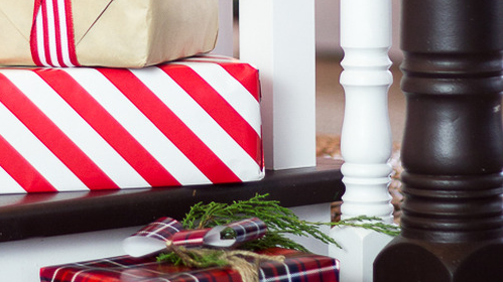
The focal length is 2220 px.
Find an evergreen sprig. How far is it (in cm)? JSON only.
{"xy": [274, 223], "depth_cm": 177.5}
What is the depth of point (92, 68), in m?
1.767
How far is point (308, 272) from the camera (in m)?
1.671
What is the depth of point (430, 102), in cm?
169.4
